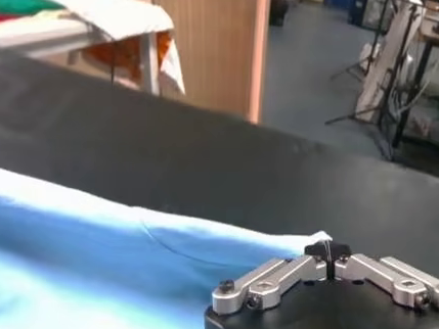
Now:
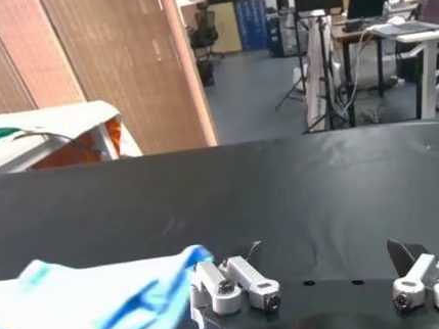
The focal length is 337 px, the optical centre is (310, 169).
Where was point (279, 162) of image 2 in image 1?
[311, 180]
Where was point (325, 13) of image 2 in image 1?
[422, 4]
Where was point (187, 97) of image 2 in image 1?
[250, 34]
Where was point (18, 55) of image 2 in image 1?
out of view
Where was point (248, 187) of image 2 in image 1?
[264, 200]
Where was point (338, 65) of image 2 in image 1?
[410, 60]
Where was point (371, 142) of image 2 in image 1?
[425, 201]
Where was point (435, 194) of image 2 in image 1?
out of view
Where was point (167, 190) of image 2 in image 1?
[175, 160]
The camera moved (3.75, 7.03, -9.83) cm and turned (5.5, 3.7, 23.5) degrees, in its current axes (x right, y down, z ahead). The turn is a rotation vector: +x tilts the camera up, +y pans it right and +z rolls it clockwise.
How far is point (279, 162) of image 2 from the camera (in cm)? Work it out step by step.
Same point in image 1: (311, 180)
Lens distortion: small
With the camera's turn undone = (311, 180) rotated by (-5.5, -3.7, -23.5) degrees = (301, 215)
Shift in y = 215 − 162 = 53 px
Pixels from centre = 215 − 169 = 46 px
Depth = (focal length × move down − pixels from centre × move ahead) / shift = (337 × 7.03 − 46 × (-9.83)) / 53 = (2369.11 − (-452.18)) / 53 = 2821.29 / 53 = 53.2 cm
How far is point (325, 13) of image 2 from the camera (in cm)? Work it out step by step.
Same point in image 1: (422, 4)
Lens distortion: small
With the camera's turn undone = (422, 4) rotated by (-5.5, -3.7, -23.5) degrees = (331, 19)
Shift in x = 331 − 325 = 6 px, too small to triangulate
Estimated depth ≈ 203.8 cm
